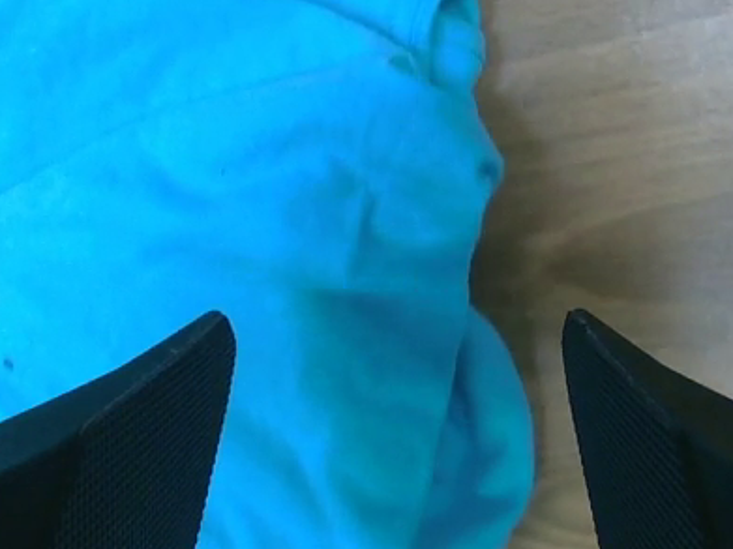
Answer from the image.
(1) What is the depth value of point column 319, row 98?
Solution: approx. 173mm
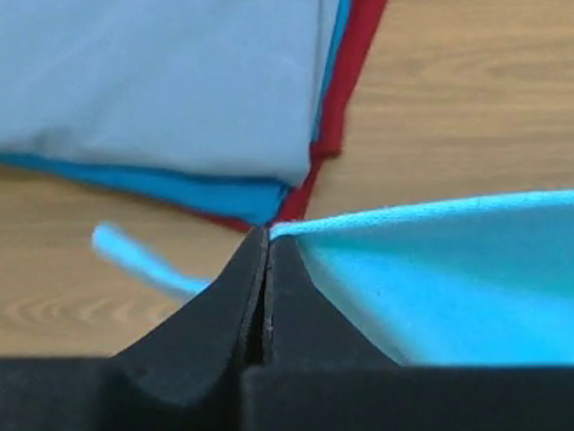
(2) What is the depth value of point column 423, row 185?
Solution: approx. 438mm
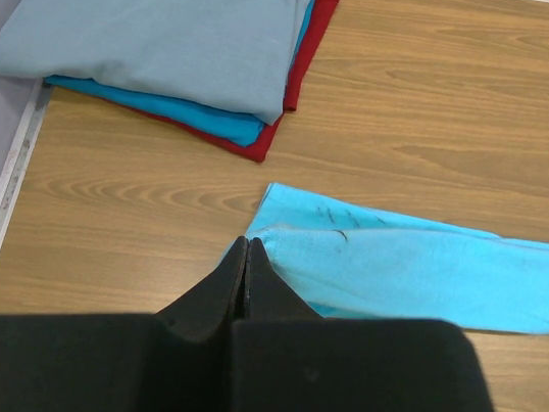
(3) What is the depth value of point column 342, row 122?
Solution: approx. 418mm
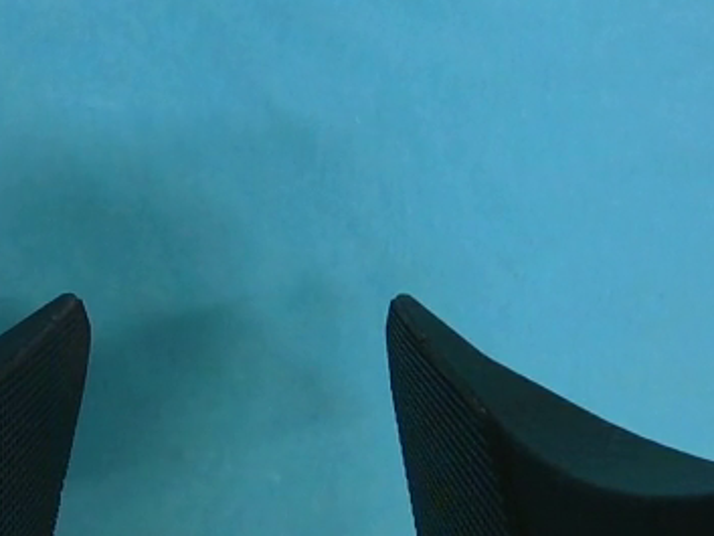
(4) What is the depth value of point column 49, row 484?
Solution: approx. 119mm
